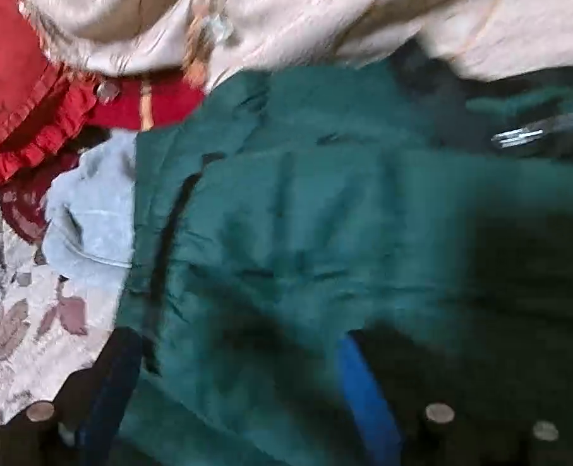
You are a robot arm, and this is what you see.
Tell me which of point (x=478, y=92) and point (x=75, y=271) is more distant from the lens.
Point (x=75, y=271).
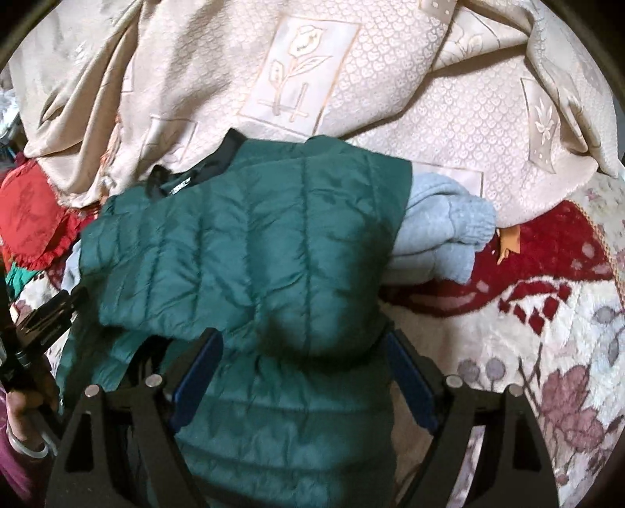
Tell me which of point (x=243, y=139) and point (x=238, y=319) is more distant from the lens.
Point (x=243, y=139).
